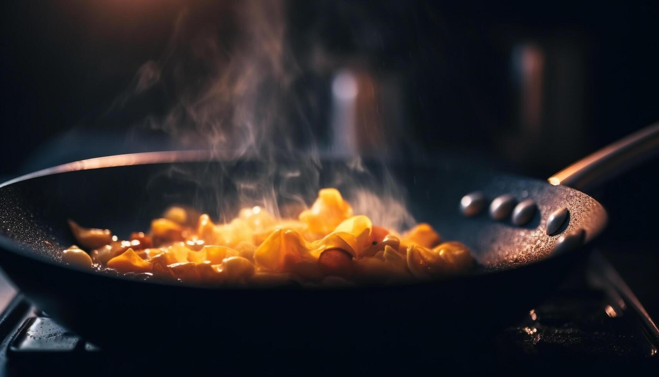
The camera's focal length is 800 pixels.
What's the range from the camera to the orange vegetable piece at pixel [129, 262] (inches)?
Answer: 13.2 inches.
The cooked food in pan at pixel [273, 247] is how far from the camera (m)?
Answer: 0.330 meters.
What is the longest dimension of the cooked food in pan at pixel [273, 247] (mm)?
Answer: 178 millimeters.
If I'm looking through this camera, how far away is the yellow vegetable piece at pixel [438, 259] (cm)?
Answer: 34.6 centimeters.
